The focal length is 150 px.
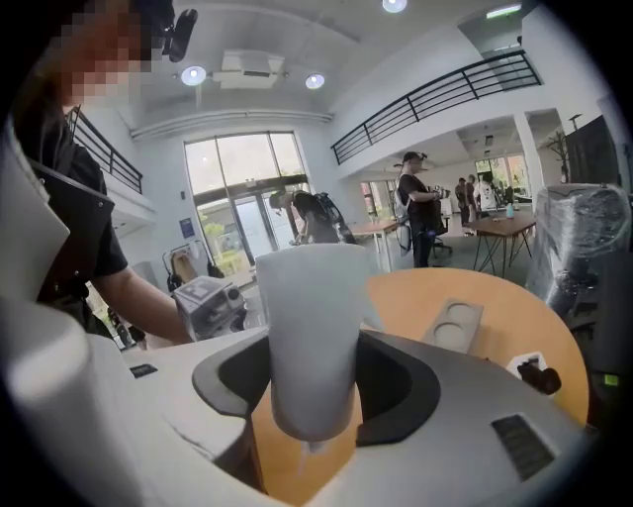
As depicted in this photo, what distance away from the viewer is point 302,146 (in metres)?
5.626

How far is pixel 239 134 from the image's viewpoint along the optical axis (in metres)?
4.575

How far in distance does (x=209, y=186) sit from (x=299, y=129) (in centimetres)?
447.3

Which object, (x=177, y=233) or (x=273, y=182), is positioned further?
(x=273, y=182)

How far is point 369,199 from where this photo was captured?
786.1cm

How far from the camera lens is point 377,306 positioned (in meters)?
0.762

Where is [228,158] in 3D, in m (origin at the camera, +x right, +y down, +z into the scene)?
(-3.227, -3.473, 4.568)

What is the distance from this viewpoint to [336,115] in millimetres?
5301

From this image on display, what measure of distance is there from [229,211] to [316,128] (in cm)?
550.9

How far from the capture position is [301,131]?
5523 mm

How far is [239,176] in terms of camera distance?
4.875 metres

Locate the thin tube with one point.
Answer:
[302, 460]

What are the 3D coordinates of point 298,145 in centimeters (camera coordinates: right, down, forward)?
(-77.0, -470.5, 571.4)

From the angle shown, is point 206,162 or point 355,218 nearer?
point 206,162

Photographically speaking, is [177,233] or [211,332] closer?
[211,332]

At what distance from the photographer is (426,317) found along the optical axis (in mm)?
558

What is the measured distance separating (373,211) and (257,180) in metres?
6.227

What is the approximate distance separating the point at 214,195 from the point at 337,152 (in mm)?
5638
